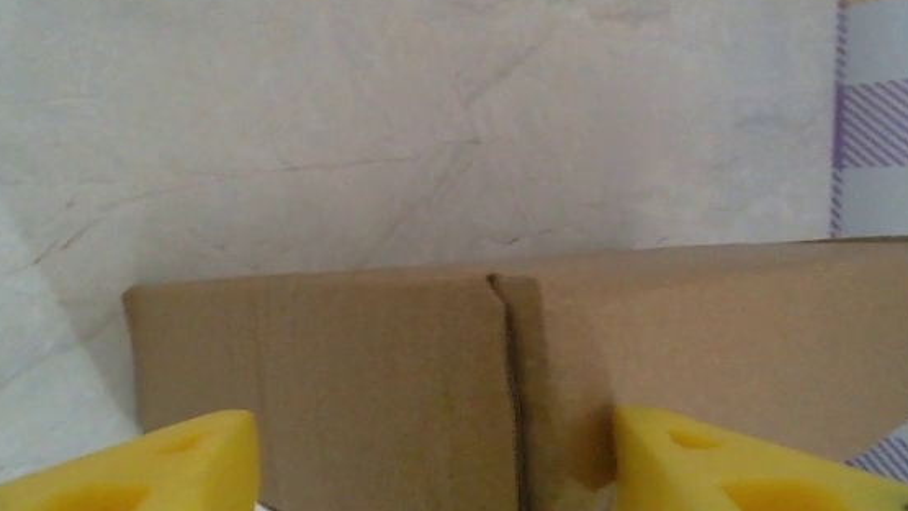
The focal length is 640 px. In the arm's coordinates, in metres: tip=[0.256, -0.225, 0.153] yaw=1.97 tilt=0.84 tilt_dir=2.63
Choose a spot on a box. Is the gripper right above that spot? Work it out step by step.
Box: at (368, 377)
Where the gripper would land: (429, 443)
Gap right in the image: about 0.000 m
Gap up in the image: about 0.007 m
Image right, in the arm's axes = (cos(yaw), sin(yaw)) = (cos(1.97), sin(1.97)) = (-0.389, 0.921)
Image up, in the arm's axes = (-sin(yaw), cos(yaw)) = (-0.921, -0.389)
Move = gap right * image right + gap up * image up = 0.000 * (-0.389, 0.921) + 0.007 * (-0.921, -0.389) = (-0.006, -0.003) m
Target = tip + move = (0.256, -0.225) + (-0.006, -0.003) = (0.250, -0.228) m
Distance to move = sqrt((-0.006)^2 + (-0.003)^2) = 0.007 m
Lined up (within 0.02 m)? 0.007 < 0.02, so yes
